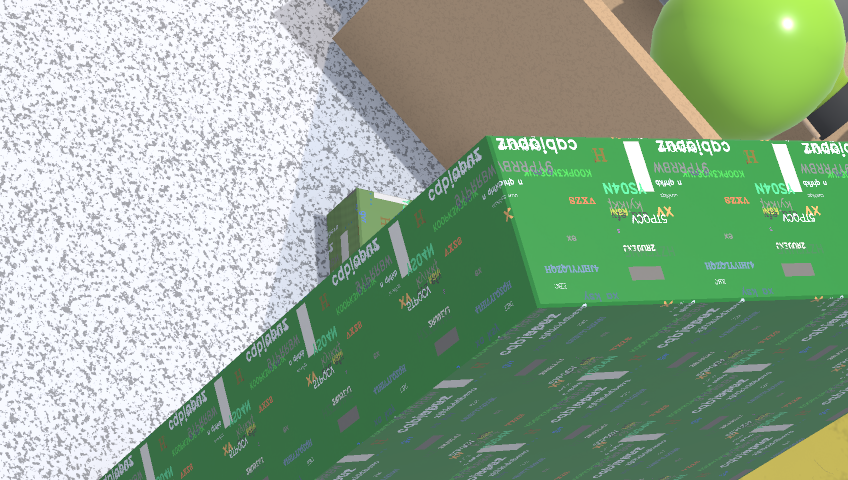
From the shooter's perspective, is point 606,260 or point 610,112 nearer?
point 606,260

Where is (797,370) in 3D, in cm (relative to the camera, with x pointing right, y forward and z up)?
(11.8, 79.0, -4.1)

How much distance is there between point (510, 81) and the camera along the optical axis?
3.285 ft

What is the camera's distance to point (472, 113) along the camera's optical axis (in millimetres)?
1022

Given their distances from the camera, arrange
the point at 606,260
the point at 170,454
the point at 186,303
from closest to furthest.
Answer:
1. the point at 606,260
2. the point at 170,454
3. the point at 186,303

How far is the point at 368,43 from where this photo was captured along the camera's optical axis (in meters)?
1.036

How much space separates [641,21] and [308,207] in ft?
0.734

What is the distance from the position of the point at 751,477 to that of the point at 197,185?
271mm

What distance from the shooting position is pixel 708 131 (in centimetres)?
96.2

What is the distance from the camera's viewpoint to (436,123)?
103.7 centimetres

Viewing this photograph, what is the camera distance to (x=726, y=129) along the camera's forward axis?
100.5cm

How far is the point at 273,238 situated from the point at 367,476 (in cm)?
22.9

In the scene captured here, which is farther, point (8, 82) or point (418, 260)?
point (8, 82)

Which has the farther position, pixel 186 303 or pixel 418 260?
pixel 186 303

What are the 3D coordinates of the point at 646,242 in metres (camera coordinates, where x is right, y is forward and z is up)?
(0.062, 0.699, -0.001)

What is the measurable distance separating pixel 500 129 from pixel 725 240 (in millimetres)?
311

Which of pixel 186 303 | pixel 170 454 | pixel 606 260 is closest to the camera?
pixel 606 260

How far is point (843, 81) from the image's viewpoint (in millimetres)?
1136

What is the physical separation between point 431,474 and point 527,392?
0.068 m

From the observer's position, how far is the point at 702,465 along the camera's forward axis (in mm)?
869

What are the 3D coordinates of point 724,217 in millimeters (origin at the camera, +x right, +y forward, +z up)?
(87, 719, 6)

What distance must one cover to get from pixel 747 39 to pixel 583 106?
70mm

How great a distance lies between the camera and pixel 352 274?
29.22 inches
